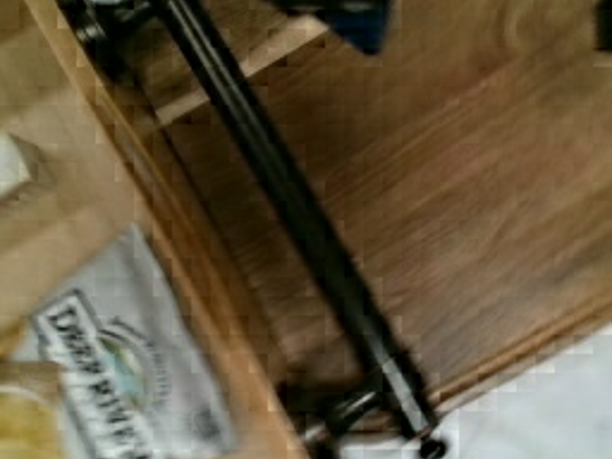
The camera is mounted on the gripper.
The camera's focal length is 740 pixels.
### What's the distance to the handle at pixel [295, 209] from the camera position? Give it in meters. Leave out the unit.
0.350

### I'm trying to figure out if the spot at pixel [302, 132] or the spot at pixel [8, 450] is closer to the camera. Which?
spot at pixel [8, 450]

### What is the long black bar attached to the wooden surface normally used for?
Pulling something open, as a handle.

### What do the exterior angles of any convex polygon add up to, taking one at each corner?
They always add up to 360 degrees.

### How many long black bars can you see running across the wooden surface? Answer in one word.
One

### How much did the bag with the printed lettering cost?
The photo can't show that.

